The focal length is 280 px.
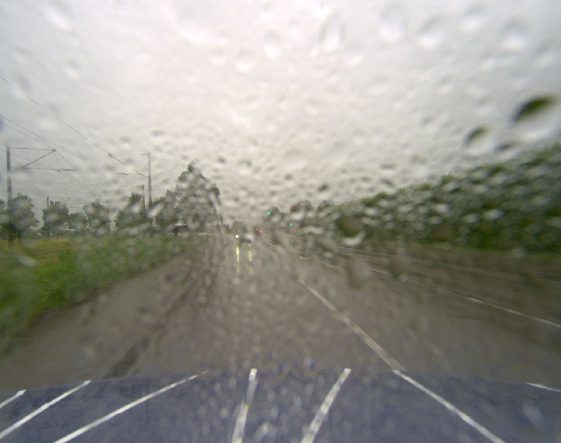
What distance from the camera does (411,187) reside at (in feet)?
66.9

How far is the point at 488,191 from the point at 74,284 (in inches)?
612

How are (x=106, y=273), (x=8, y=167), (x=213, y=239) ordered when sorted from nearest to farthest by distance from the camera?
(x=106, y=273)
(x=8, y=167)
(x=213, y=239)

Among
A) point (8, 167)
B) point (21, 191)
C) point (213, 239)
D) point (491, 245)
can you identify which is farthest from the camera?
point (21, 191)

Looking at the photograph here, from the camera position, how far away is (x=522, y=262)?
10326 mm

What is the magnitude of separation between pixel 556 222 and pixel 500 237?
7.97 feet

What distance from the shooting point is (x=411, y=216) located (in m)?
19.3

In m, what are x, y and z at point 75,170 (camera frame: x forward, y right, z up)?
(18.55, -14.69, 3.64)

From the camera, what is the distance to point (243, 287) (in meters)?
7.59

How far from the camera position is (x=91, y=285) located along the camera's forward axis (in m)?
5.33

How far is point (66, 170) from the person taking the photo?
60.1 feet

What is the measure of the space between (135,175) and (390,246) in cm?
1876

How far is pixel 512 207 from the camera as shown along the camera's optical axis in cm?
1177

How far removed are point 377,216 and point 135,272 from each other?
19736 mm

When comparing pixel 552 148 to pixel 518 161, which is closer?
pixel 552 148

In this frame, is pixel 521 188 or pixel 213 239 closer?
pixel 521 188

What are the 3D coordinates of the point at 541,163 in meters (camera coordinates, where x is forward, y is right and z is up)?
(11.22, 9.40, 2.09)

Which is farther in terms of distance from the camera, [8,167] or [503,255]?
[8,167]

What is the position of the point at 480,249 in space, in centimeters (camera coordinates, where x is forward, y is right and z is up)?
(1364, 901, -131)

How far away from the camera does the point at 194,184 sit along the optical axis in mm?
23794

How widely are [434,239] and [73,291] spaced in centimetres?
1751

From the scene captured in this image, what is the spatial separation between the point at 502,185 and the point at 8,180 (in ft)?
90.6

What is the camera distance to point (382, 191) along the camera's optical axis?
24.0 m
